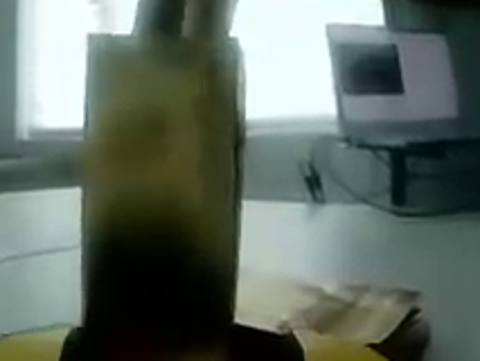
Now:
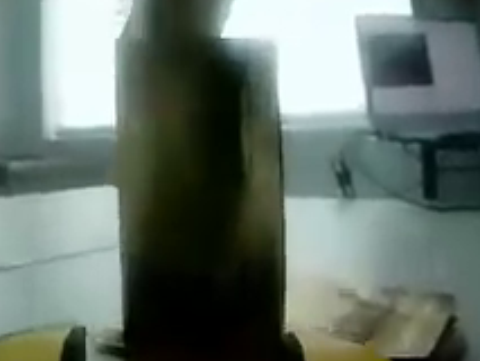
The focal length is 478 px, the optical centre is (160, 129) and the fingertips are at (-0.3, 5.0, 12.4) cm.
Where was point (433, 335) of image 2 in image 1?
[391, 325]
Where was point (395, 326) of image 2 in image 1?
[356, 318]
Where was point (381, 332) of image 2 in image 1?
[342, 323]
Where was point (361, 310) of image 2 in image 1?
[323, 303]
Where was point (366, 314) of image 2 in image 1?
[327, 307]
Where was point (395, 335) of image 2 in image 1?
[356, 325]
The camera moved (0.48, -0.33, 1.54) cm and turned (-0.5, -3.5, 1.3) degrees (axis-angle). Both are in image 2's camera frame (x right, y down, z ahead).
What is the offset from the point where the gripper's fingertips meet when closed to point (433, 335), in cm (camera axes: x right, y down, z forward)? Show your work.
In image 1: (391, 325)
Lens distortion: too large to triangulate
Depth ≈ 19.1 cm
Right of the camera ≈ 13.5 cm
Down from the camera ≈ 10.1 cm
From the fingertips = (right, down, depth) - fingertips = (13.5, 10.1, 19.1) - (-0.3, 5.0, 12.4) = (13.8, 5.1, 6.7) cm
If I closed now, would that point be between the fingertips? no
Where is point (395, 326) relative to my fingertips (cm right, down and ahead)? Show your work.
In image 1: (356, 318)
Lens distortion: too large to triangulate
Depth ≈ 21.0 cm
Right of the camera ≈ 12.2 cm
Down from the camera ≈ 10.1 cm
From the fingertips = (right, down, depth) - fingertips = (12.2, 10.1, 21.0) - (-0.3, 5.0, 12.4) = (12.5, 5.1, 8.6) cm
If I closed now, would that point be between the fingertips? no
